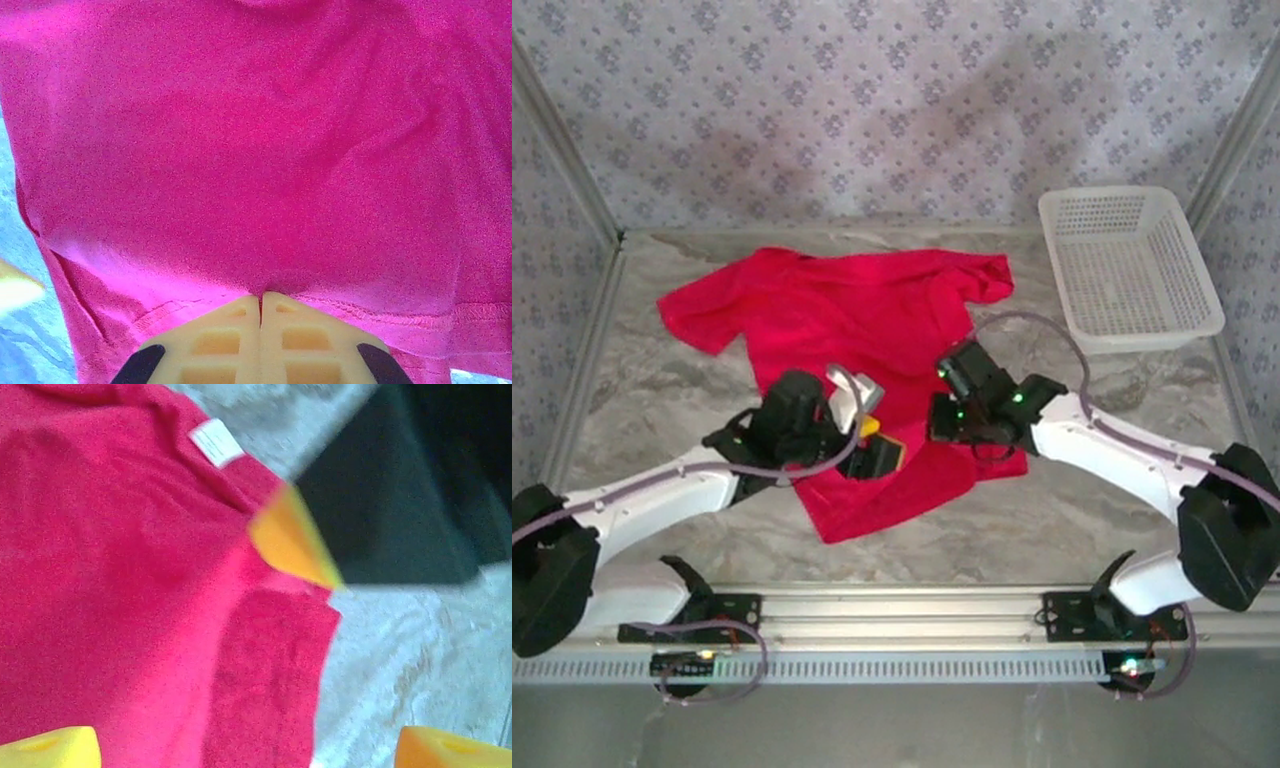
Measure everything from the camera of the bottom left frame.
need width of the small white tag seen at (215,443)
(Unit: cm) 3.3 cm.
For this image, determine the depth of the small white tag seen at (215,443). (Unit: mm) 284 mm.
